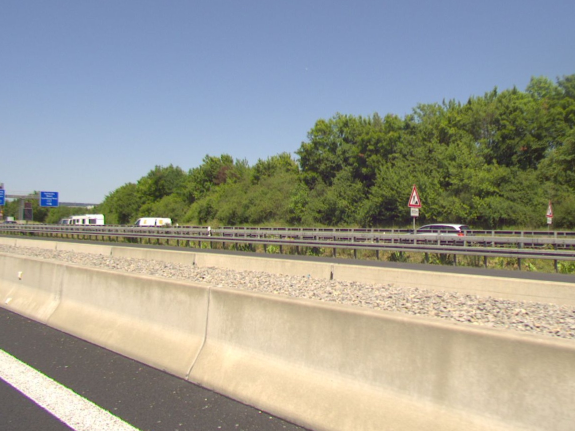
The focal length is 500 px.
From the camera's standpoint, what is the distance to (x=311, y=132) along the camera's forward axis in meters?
62.7

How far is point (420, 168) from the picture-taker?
1839 inches

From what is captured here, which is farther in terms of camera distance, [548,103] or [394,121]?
[394,121]

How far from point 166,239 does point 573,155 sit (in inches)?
1243

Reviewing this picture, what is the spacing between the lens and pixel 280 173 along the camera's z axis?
74.1 metres

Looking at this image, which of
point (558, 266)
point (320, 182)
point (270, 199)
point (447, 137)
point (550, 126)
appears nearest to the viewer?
point (558, 266)

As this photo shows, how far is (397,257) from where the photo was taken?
871 inches

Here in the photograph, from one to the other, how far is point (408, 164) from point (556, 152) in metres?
13.6

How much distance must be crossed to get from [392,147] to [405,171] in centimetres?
556

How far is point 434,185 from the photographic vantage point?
44089mm

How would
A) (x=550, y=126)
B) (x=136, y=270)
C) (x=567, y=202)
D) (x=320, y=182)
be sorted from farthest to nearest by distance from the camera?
(x=320, y=182) > (x=550, y=126) > (x=567, y=202) > (x=136, y=270)

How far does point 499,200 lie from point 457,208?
3.49m

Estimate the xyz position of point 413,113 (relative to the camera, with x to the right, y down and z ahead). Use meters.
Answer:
(13.48, -10.57, 52.03)

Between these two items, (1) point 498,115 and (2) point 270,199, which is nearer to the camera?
(1) point 498,115

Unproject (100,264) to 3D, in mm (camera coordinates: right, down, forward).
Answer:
(-3450, 887, 9766)

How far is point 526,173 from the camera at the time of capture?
39228 millimetres

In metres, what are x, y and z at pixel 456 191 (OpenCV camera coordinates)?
(15.17, -2.11, 43.45)

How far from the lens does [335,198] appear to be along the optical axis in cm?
5369

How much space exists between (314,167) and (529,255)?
148ft

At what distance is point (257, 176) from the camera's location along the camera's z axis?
2972 inches

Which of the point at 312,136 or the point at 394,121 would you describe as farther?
the point at 312,136

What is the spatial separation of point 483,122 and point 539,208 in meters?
10.8

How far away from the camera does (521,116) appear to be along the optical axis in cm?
4107
